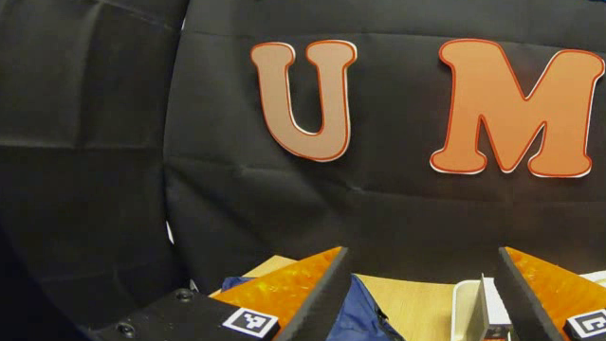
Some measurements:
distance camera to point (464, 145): 24 in
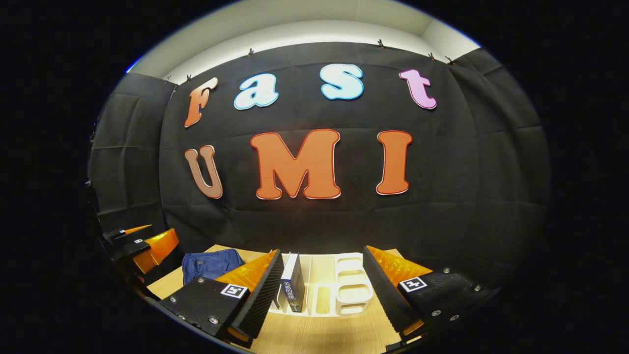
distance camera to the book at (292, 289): 11 in
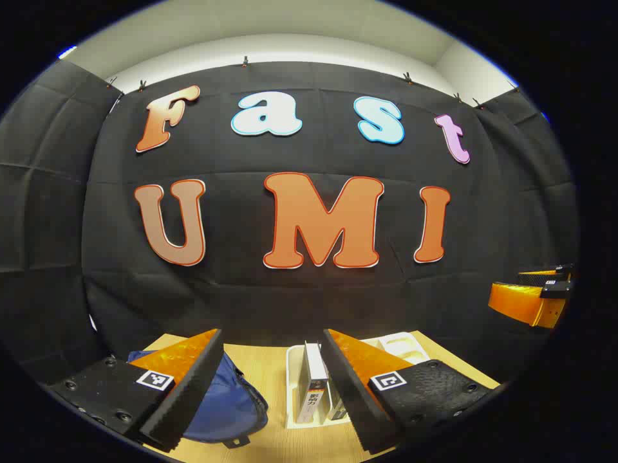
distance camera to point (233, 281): 25 in
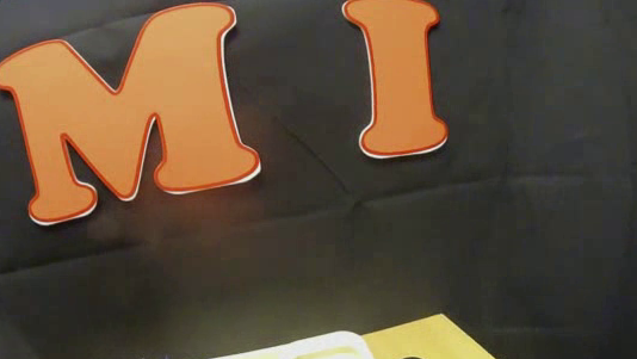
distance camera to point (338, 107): 21 in
